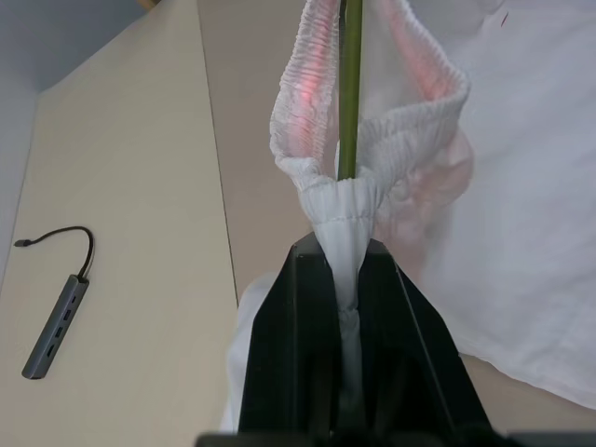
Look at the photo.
**Now determine: point (369, 281) or point (505, 30), which is farther from the camera?**
Comparing point (369, 281) with point (505, 30), the object at greater depth is point (505, 30).

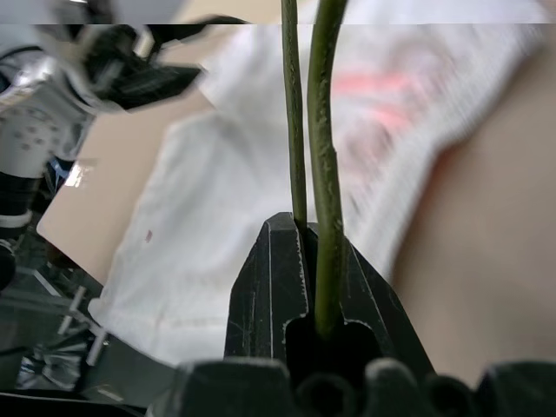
**Now determine: point (60, 101) or point (205, 378), which is farther from the camera?**
Comparing point (60, 101) with point (205, 378), the object at greater depth is point (60, 101).

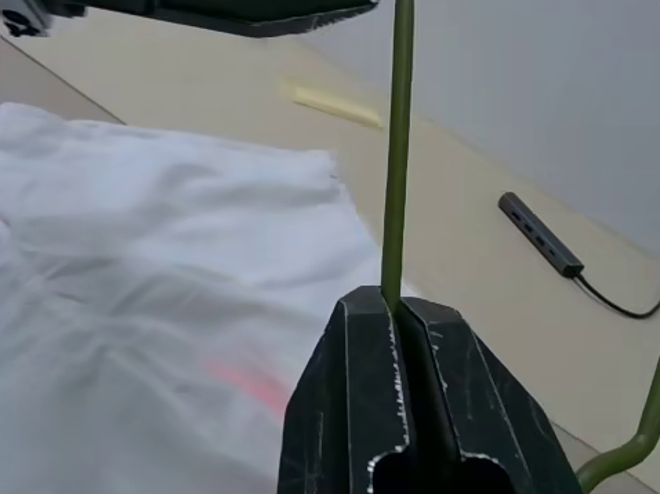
**Now determine: point (246, 100) or point (71, 280), which is farther from the camera?**
Comparing point (246, 100) with point (71, 280), the object at greater depth is point (246, 100).

